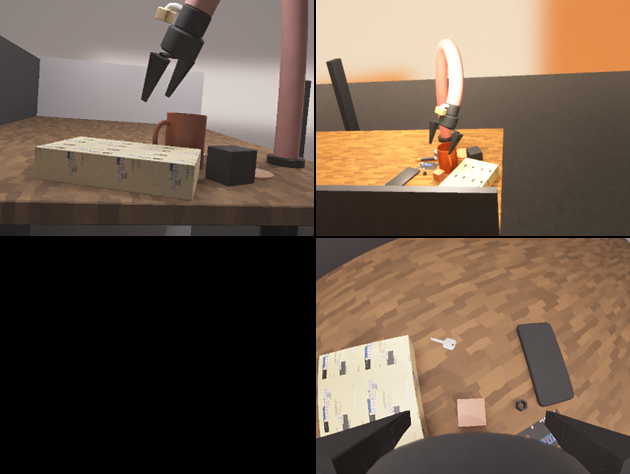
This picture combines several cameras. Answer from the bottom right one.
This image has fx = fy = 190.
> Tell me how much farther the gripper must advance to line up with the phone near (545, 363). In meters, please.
0.174 m
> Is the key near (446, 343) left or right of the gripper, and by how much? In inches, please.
2.0 in left
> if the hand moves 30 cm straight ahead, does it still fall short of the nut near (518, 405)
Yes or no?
no
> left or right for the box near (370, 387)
left
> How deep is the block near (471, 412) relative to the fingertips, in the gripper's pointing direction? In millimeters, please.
98 mm
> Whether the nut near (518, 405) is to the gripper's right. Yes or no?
yes
